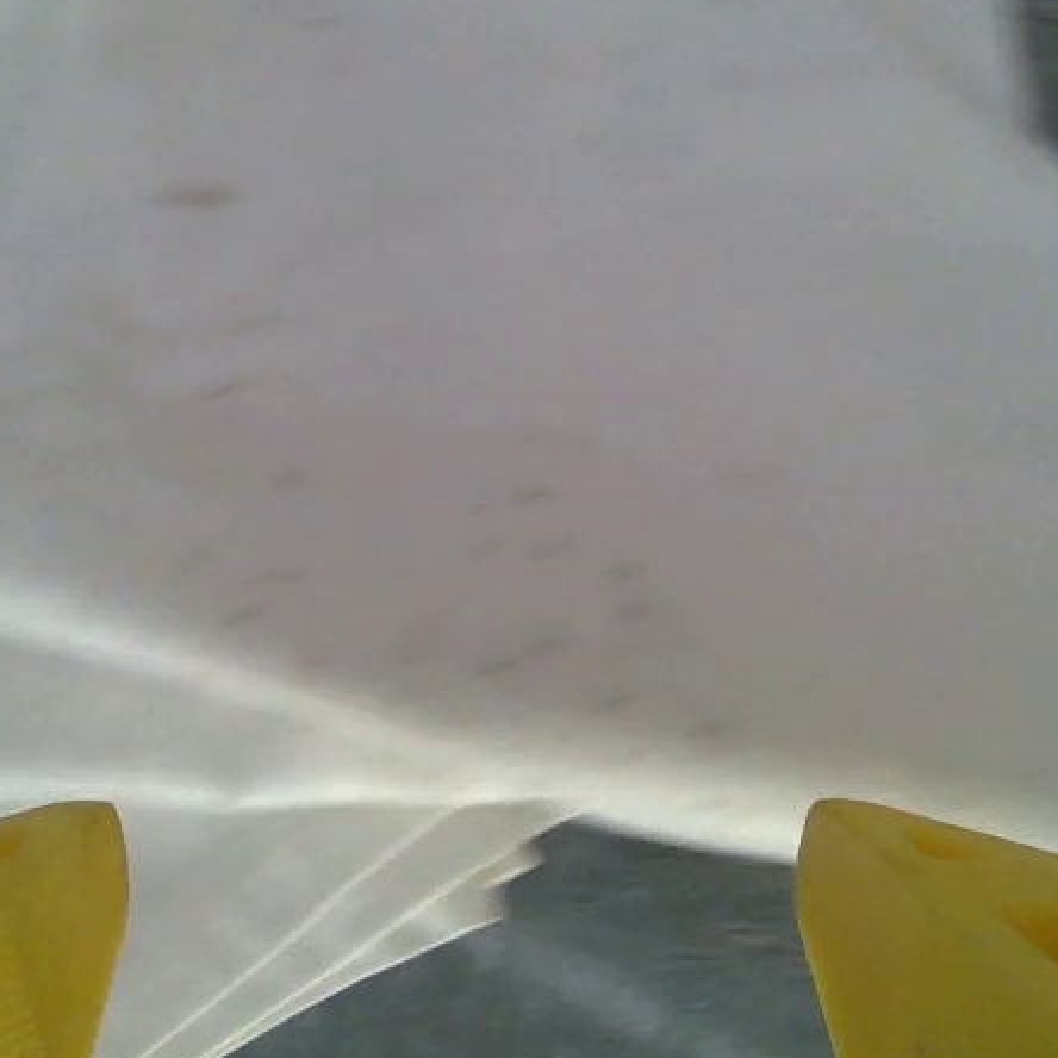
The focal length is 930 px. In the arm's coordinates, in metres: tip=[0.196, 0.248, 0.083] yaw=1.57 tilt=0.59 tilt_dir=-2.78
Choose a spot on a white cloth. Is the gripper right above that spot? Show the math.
White cloth: pixel (349, 370)
Spot straight below the gripper: (554, 730)
Error right in the image ≈ -0.038 m
Error up in the image ≈ 0.066 m
Image right, in the arm's axes = (cos(yaw), sin(yaw)) = (cos(1.57), sin(1.57)) = (0.001, 1.000)
Image up, in the arm's axes = (-sin(yaw), cos(yaw)) = (-1.000, 0.001)
Move = error right × image right + error up × image up = -0.038 × (0.001, 1.000) + 0.066 × (-1.000, 0.001) = (-0.066, -0.038) m
New position = tip + move = (0.196, 0.248) + (-0.066, -0.038) = (0.130, 0.210) m
Distance to move = √((-0.066)² + (-0.038)²) = 0.076 m
Lined up (within 0.02 m)? 0.076 ≥ 0.02, so no
